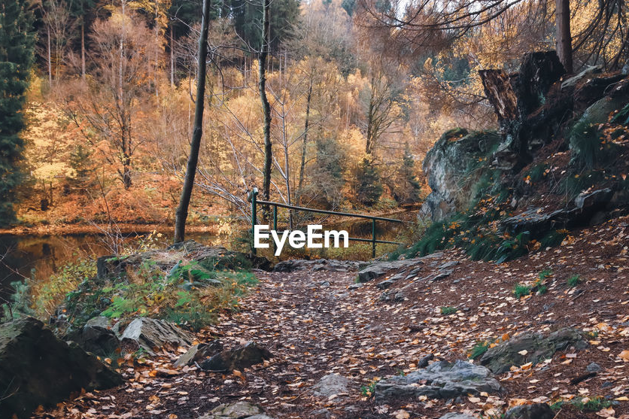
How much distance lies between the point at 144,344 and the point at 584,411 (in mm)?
3685

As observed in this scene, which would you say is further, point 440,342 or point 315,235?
point 315,235

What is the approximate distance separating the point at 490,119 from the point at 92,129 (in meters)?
19.3

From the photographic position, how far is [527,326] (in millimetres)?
4376

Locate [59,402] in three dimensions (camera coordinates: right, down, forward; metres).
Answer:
(-1.68, 1.29, 3.55)

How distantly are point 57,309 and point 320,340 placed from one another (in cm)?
392

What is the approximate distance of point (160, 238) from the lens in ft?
41.6

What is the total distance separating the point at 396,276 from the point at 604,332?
436 cm

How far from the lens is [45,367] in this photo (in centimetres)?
358

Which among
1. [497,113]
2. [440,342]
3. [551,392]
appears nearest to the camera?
[551,392]

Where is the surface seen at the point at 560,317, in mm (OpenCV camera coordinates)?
(2180, 951, 4237)

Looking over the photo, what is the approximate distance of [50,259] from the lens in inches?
655

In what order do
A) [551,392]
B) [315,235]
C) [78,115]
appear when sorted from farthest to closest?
[78,115]
[315,235]
[551,392]

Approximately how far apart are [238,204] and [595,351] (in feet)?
34.0

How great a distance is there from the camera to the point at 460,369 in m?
3.58

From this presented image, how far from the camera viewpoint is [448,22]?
862cm

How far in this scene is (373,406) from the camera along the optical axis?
11.0 feet

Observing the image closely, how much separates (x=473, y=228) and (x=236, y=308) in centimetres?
409

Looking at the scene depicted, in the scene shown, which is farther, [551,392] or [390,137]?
[390,137]

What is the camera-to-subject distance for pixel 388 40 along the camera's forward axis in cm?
900

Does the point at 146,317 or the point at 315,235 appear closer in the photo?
the point at 146,317

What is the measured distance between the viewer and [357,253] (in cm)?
1439

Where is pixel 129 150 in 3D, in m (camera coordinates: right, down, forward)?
(-7.81, -2.46, 23.08)
